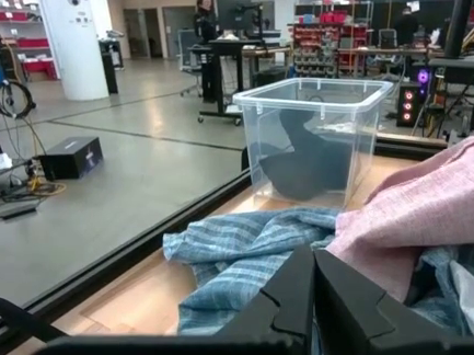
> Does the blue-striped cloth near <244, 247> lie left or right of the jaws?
left
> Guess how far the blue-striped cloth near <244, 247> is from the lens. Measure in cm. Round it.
36
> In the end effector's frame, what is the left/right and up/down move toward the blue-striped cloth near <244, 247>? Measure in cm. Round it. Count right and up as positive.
[-5, -11]
